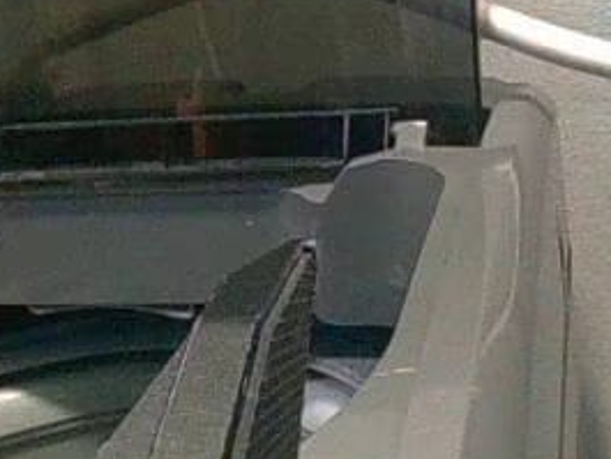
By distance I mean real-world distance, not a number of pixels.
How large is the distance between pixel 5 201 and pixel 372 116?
206 millimetres

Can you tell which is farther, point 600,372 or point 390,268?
point 600,372

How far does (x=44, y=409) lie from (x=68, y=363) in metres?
0.03

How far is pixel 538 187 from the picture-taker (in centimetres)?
38.6

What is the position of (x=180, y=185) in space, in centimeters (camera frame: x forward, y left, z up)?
(48.5, 6.2, 2.3)

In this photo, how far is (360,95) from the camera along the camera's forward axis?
1.516 ft

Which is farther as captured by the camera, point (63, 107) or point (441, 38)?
point (63, 107)

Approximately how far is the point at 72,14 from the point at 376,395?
333 mm

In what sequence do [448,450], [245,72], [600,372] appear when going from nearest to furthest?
[448,450] → [245,72] → [600,372]

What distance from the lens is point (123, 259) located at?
0.51 metres

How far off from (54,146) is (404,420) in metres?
0.33

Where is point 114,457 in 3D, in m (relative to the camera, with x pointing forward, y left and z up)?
(0.081, 0.015, -0.019)

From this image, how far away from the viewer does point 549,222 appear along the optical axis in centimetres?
39.3

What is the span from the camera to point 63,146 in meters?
0.51

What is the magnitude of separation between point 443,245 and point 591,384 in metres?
0.40

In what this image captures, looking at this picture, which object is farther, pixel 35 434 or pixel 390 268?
pixel 35 434

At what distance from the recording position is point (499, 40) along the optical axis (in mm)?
446

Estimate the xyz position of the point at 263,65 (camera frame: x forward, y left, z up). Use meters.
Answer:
(0.478, 0.021, 0.084)

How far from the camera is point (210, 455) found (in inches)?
3.12

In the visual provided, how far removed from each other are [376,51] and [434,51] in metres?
0.03

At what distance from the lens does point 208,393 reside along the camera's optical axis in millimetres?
85

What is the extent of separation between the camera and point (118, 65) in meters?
0.51

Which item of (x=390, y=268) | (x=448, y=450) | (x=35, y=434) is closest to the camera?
(x=448, y=450)
